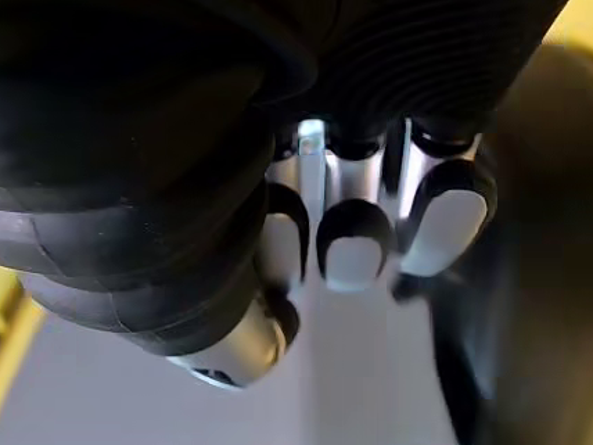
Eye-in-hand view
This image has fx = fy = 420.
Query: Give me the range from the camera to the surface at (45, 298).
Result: 7.3 cm.
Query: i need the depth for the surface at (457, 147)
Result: 10.2 cm.
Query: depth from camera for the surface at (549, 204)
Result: 13.8 cm.
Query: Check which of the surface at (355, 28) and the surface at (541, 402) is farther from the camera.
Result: The surface at (541, 402).
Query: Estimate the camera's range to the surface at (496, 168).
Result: 14.1 cm.
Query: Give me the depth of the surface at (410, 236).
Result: 11.8 cm.
